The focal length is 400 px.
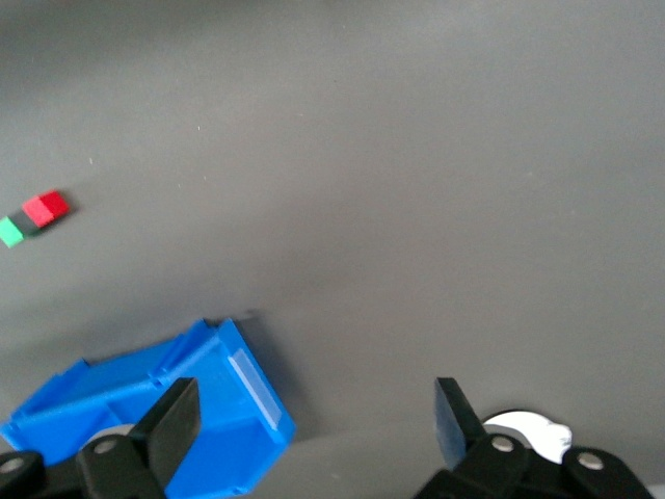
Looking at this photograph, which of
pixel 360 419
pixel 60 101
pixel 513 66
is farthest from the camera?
pixel 360 419

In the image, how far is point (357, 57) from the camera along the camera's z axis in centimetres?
49.7

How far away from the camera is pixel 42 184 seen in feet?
2.00

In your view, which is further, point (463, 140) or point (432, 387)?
point (432, 387)

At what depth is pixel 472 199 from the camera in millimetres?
558

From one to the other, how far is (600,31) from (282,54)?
37.6 cm

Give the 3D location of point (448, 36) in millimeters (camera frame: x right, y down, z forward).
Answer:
(135, -256, 478)

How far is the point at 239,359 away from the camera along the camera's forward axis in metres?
0.64

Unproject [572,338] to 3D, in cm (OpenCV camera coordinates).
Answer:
(37.8, 13.9, 63.7)

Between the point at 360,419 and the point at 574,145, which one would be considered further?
the point at 360,419

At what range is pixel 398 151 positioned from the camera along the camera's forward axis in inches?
21.27

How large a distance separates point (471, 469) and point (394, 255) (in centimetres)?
51.6

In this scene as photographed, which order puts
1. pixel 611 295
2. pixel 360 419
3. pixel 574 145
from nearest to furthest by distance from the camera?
pixel 574 145, pixel 611 295, pixel 360 419

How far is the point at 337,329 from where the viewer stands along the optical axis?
0.67 metres

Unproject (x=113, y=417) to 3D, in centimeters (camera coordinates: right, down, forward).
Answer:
(-42.7, 32.1, 76.9)

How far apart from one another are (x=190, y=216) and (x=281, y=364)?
0.985ft

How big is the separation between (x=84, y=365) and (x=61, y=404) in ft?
0.52

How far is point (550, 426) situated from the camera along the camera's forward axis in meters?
0.70

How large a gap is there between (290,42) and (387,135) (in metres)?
0.17

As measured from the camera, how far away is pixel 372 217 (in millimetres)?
583

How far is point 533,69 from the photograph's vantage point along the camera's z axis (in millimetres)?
484

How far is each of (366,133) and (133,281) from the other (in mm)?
452

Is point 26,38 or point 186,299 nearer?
point 26,38
